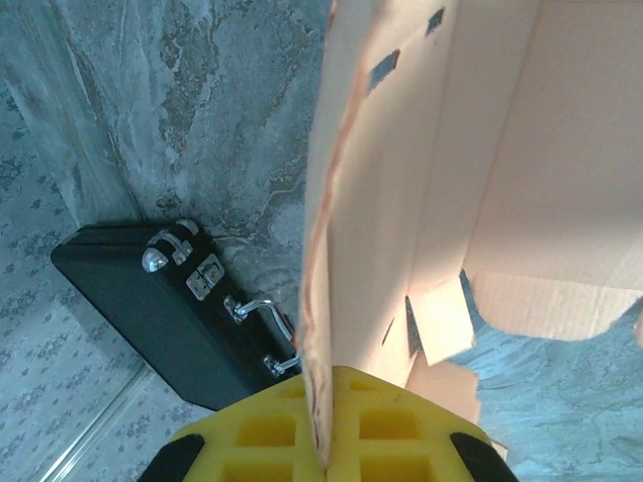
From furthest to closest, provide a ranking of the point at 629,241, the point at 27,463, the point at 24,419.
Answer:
the point at 27,463 → the point at 24,419 → the point at 629,241

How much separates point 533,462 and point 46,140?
1.973 ft

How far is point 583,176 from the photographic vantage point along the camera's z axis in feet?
0.56

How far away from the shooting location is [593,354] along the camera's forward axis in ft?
0.89

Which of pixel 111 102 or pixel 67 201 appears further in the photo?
pixel 67 201

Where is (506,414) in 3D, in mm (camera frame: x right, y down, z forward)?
(172, 162, 364)

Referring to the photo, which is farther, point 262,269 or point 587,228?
point 262,269

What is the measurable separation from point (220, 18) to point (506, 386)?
35.3 centimetres

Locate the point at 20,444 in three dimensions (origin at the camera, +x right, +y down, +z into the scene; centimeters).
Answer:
(-47.8, 32.3, 62.2)

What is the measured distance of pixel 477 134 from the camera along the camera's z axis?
17.2cm

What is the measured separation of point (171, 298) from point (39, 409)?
1.544 ft

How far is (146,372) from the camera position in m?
0.85

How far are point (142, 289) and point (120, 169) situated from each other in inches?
4.64

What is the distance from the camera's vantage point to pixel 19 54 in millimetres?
332

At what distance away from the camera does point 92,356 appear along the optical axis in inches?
27.46

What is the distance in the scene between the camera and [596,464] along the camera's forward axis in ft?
1.16

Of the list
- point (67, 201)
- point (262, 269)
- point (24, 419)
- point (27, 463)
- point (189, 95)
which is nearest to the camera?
point (189, 95)

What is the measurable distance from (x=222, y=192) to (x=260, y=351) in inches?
7.65

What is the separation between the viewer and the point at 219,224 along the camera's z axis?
1.205 ft

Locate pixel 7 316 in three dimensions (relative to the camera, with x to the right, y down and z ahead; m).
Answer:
(-0.409, 0.099, 0.509)

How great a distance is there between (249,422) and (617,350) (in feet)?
0.94

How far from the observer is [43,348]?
588 millimetres

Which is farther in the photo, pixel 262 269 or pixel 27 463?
pixel 27 463
